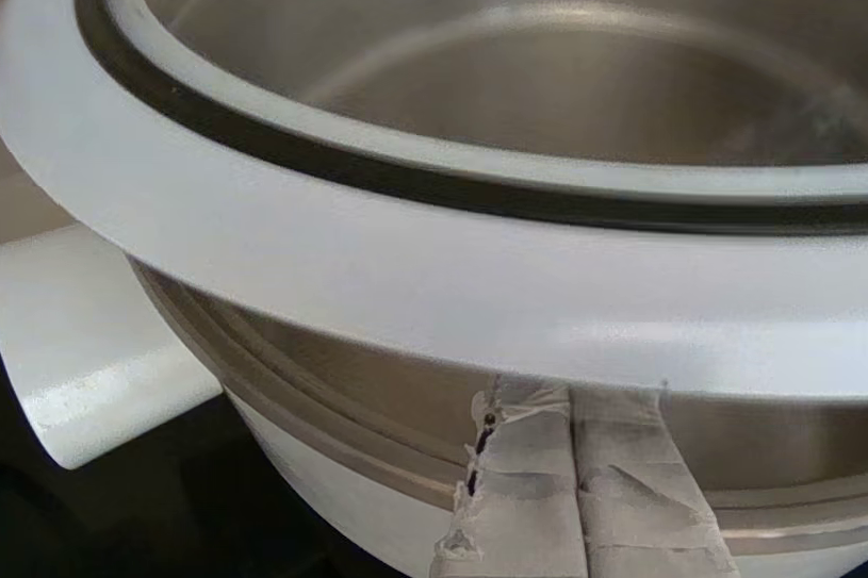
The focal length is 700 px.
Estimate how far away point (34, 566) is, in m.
0.24
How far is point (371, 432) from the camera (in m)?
0.14
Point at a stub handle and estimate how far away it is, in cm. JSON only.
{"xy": [87, 345], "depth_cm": 18.0}
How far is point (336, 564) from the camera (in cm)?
24.1
